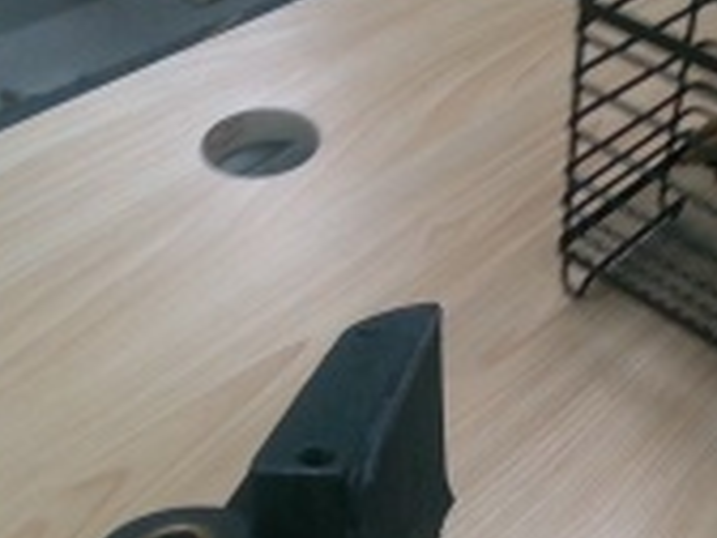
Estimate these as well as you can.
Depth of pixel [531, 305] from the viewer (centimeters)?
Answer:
About 33.8 cm.
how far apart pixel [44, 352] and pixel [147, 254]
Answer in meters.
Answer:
About 0.054 m.
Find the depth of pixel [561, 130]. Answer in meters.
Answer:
About 0.414 m.
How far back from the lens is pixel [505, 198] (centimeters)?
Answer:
About 38.3 cm.
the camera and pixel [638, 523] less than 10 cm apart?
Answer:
No.
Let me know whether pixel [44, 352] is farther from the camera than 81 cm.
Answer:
No.
